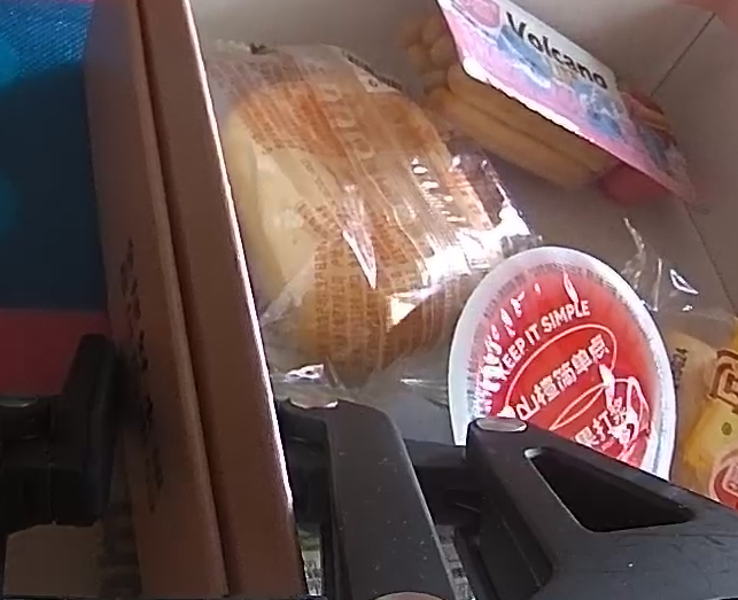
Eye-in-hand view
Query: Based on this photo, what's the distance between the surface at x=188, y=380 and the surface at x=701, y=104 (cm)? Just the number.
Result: 19.4
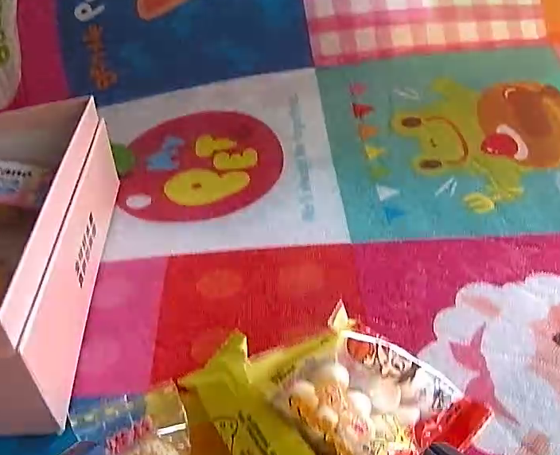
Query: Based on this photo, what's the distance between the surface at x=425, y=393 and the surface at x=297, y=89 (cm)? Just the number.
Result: 29.0
